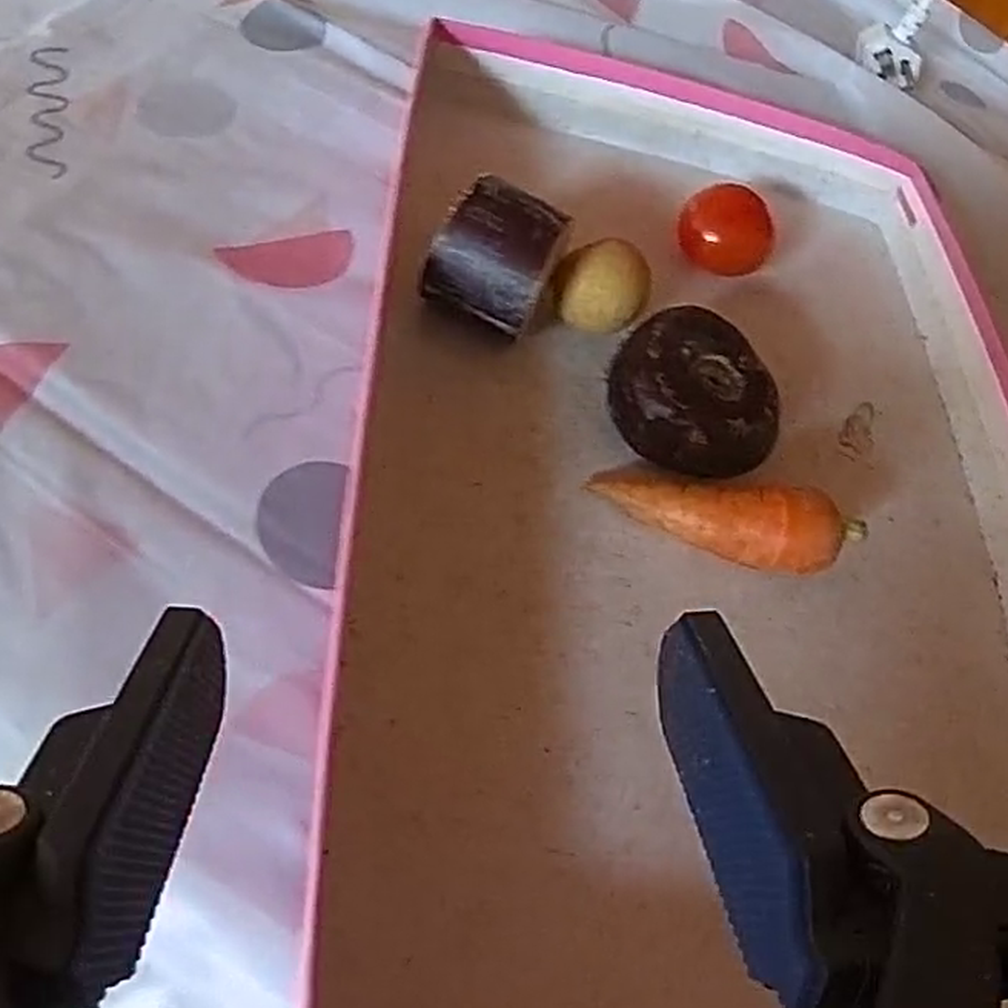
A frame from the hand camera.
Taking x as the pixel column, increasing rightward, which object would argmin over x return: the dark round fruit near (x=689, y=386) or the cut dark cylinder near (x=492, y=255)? the cut dark cylinder
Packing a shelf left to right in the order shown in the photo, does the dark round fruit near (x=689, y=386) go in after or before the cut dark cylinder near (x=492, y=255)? after
